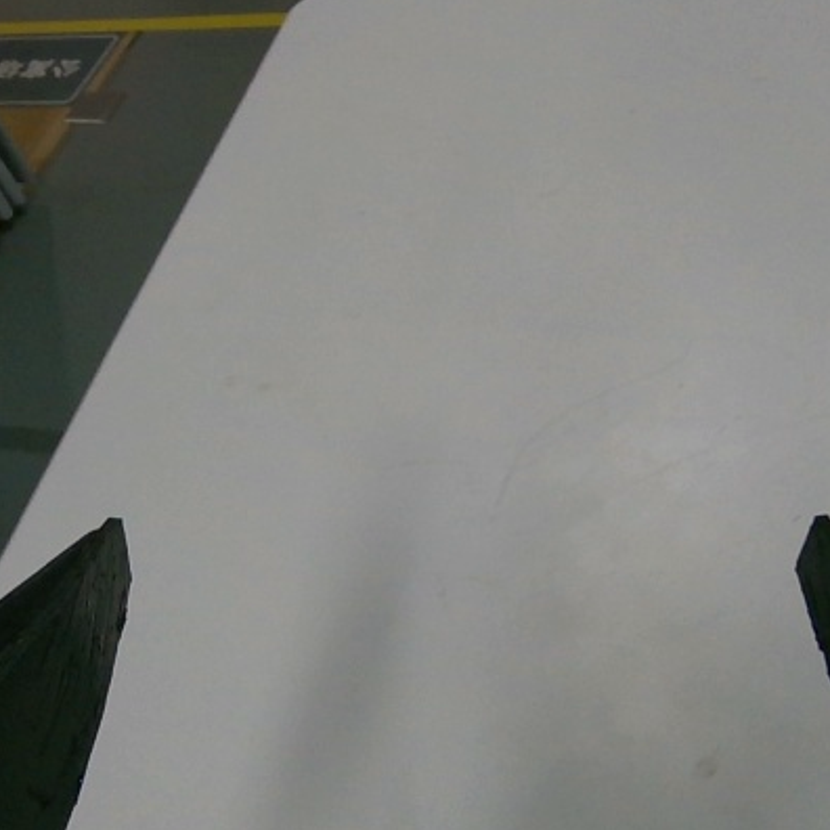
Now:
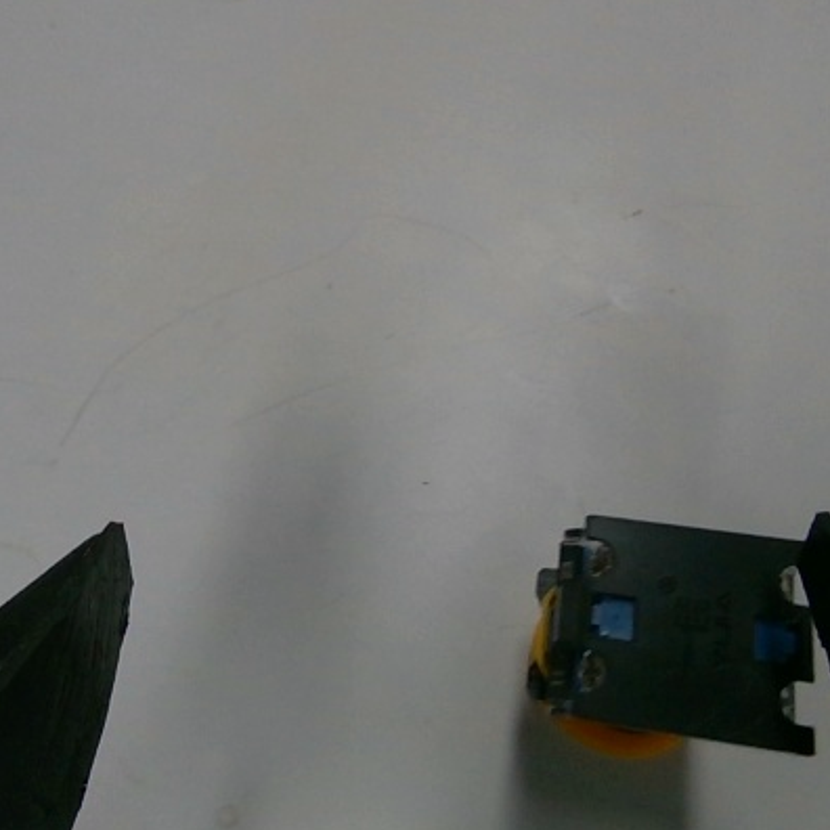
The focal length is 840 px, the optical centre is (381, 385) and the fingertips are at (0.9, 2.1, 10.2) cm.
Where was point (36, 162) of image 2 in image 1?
[423, 309]
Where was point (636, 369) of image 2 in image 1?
out of view
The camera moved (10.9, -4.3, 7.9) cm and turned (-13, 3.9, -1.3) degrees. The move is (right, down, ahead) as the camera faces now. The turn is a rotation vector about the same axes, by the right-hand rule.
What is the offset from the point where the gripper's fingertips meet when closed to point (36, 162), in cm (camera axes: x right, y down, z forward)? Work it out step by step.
Same point in image 1: (423, 309)
Lens distortion: small
With the camera's turn undone = (423, 309) rotated by (13, -3.9, 1.3) degrees = (370, 110)
Shift in x = 370 − 36 = 334 px
Pixels from centre = 370 − 381 = -11 px
Depth = (focal length × move right − pixels from centre × move ahead) ÷ shift = (840 × 10.9 − (-11) × 7.9) ÷ 334 = (9156 − (-86.9)) ÷ 334 = 9242.9 ÷ 334 = 27.7 cm
Right of the camera = (x − centre x) × depth ÷ focal length = (36 − 381) × 27.7 ÷ 840 = -11.4 cm
Down from the camera = (y − centre y) × depth ÷ focal length = (162 − 385) × 27.7 ÷ 840 = -7.4 cm
Offset = (right, down, depth) − fingertips = (-11.4, -7.4, 27.7) − (0.9, 2.1, 10.2) = (-12.3, -9.5, 17.5) cm
If I closed now, would that point be between the fingertips? no
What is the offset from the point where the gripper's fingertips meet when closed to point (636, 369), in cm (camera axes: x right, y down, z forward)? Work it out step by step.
Same point in image 1: out of view, so can't triangulate
Estimated depth ≈ 22.3 cm
Right of the camera = (x − centre x) × depth ÷ focal length = (636 − 381) × 22.3 ÷ 840 = 6.8 cm
Down from the camera = (y − centre y) × depth ÷ focal length = (369 − 385) × 22.3 ÷ 840 = -0.4 cm
Offset = (right, down, depth) − fingertips = (6.8, -0.4, 22.3) − (0.9, 2.1, 10.2) = (5.9, -2.5, 12.1) cm
If I closed now, would that point be between the fingertips? no
